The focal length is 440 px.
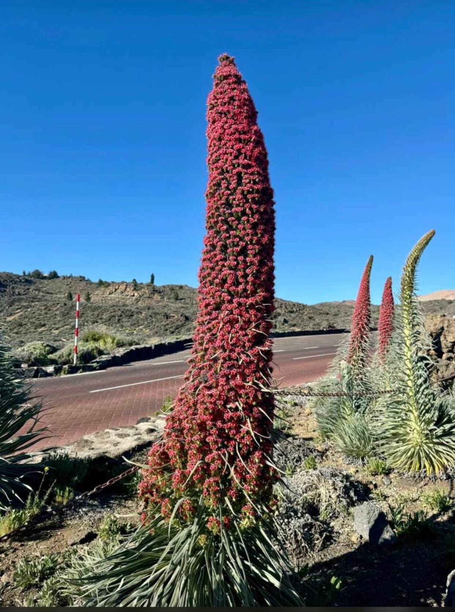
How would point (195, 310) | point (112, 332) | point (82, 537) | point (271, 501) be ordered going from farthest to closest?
point (195, 310), point (112, 332), point (82, 537), point (271, 501)

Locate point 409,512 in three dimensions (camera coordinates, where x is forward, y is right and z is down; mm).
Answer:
(4387, 1813, 2064)

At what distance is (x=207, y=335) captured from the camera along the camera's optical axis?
7.78 ft

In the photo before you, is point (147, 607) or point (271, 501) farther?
point (271, 501)

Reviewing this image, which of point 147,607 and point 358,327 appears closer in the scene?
point 147,607

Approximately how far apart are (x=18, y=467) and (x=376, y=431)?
13.5 feet

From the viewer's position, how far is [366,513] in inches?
152

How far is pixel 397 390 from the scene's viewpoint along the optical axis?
5.38 meters

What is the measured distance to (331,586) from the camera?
9.14 ft

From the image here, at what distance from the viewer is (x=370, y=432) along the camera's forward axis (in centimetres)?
564

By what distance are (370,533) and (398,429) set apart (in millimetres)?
1855

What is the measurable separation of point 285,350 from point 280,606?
18.0 m

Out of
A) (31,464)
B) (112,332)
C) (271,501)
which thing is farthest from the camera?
(112,332)

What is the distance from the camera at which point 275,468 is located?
2.29 m

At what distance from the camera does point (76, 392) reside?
1014cm

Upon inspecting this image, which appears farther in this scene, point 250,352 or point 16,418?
point 16,418

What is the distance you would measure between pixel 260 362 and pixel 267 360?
61 mm

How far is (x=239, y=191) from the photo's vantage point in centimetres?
237

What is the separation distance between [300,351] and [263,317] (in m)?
17.7

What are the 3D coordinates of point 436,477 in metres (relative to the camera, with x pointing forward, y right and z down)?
(5.06, 2.40, 1.98)

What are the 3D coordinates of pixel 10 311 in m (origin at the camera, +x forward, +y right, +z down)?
(32.78, -16.23, 0.44)

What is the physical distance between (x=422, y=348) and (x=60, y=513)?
427 centimetres

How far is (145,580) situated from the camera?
224 cm
